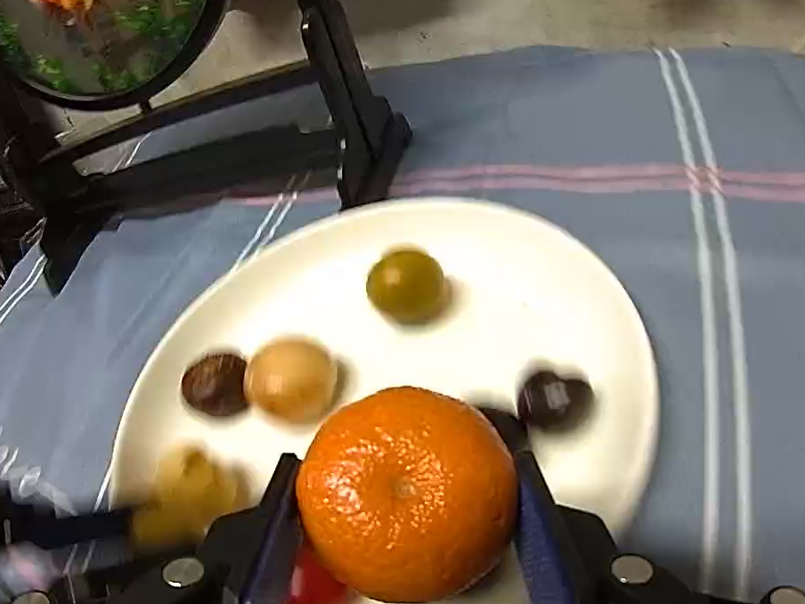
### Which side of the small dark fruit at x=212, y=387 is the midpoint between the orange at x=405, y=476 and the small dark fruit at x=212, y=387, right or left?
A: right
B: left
A: right

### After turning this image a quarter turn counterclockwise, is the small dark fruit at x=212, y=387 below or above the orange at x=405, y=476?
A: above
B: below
B: below

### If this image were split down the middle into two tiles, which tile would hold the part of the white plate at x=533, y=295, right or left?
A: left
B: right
B: right

